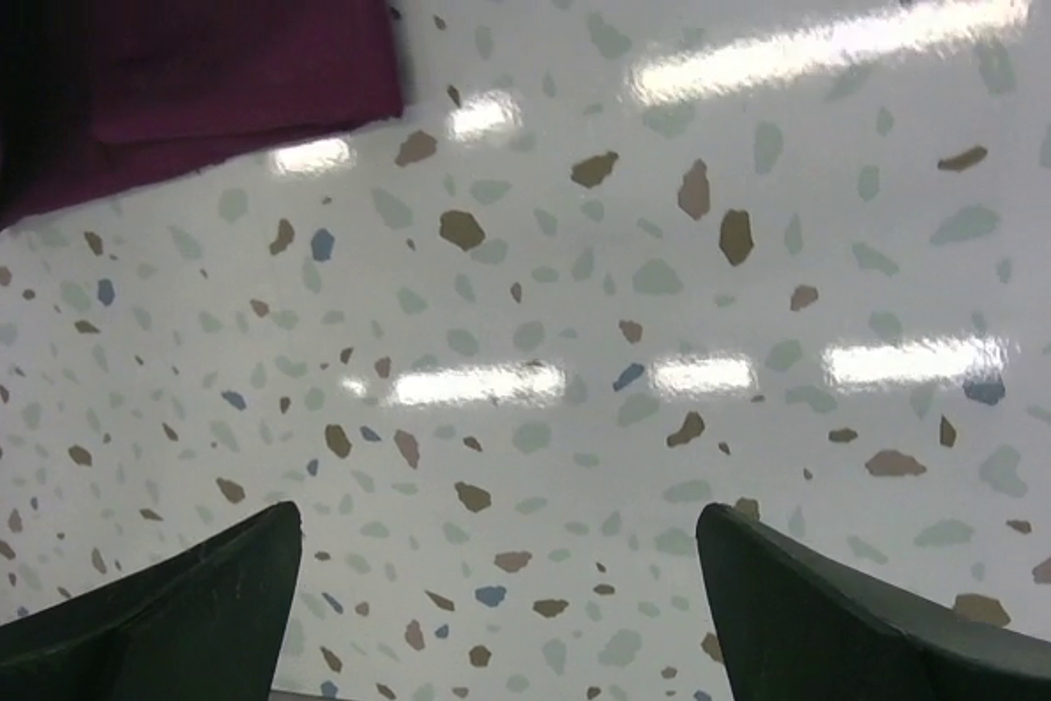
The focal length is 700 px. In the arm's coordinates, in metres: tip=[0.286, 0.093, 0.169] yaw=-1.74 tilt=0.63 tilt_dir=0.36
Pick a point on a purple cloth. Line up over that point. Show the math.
Purple cloth: pixel (64, 101)
Where the gripper would land: (634, 357)
Offset right in the picture ≈ -0.274 m
Offset up in the picture ≈ 0.106 m
Picture right, in the arm's axes = (cos(yaw), sin(yaw)) = (cos(-1.74), sin(-1.74)) = (-0.168, -0.986)
Picture up, in the arm's axes = (-sin(yaw), cos(yaw)) = (0.986, -0.168)
Move = offset right × picture right + offset up × picture up = -0.274 × (-0.168, -0.986) + 0.106 × (0.986, -0.168) = (0.151, 0.252) m
Goal = tip + move = (0.286, 0.093) + (0.151, 0.252) = (0.437, 0.345) m
Distance to move = √(0.151² + 0.252²) = 0.294 m
Lined up before the move (within 0.02 m)? 0.294 ≥ 0.02, so no
